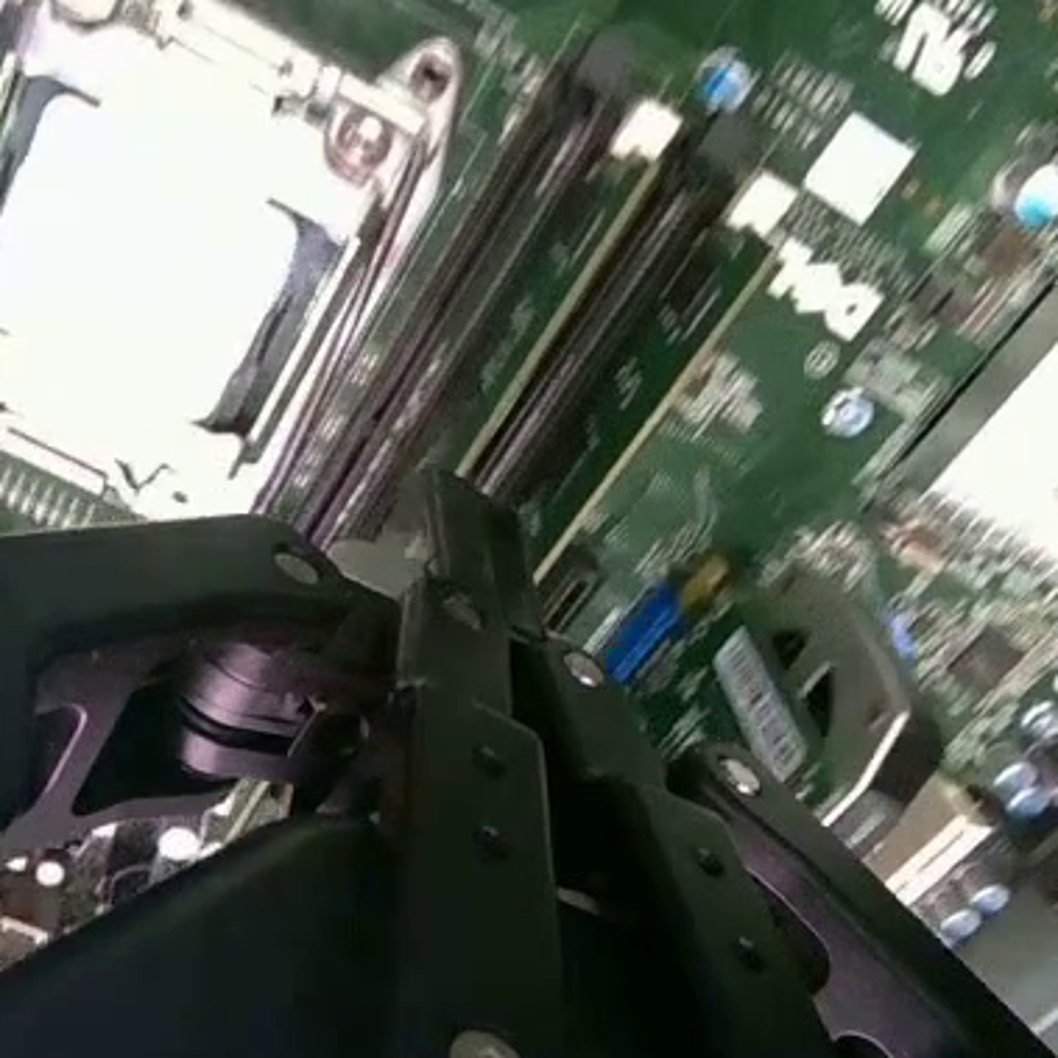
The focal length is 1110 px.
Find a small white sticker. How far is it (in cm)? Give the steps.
Pixel: (863, 157)
Opposite edges: (829, 146), (890, 191)
Apparent size = √((890 − 829)² + (191 − 146)²) = 76 px
Real size ≈ 1.3 cm
Depth = focal length × real size / apparent size = 1110 × 1.3 / 76 = 19.0 cm
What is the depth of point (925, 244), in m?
0.182
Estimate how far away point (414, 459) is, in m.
0.201
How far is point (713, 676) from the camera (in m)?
0.189
